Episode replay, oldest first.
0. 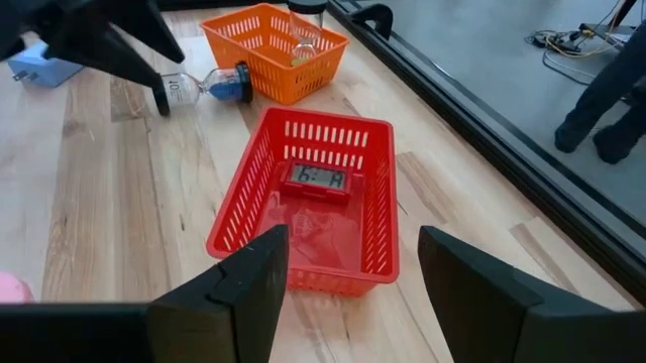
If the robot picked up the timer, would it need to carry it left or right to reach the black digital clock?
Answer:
right
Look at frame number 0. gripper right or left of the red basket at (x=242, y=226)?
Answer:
right
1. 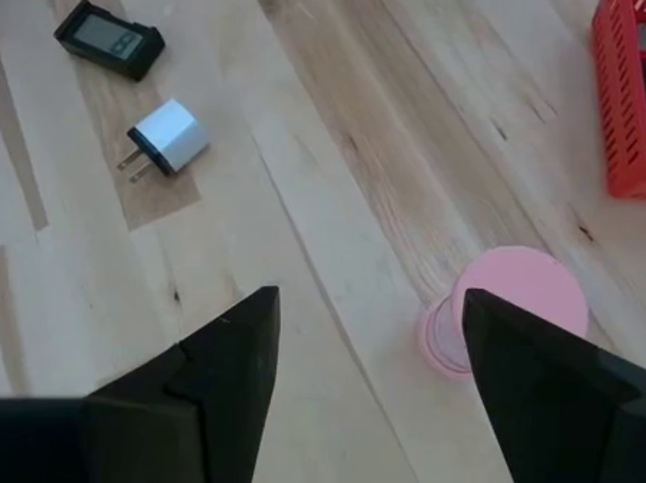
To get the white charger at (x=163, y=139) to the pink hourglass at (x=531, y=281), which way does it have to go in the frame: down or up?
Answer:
down
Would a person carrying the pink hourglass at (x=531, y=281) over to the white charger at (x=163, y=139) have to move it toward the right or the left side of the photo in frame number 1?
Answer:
left
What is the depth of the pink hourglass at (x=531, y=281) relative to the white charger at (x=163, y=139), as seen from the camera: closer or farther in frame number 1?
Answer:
closer
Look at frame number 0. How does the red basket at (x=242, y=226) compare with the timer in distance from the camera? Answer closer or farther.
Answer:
closer
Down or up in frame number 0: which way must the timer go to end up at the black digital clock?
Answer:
down
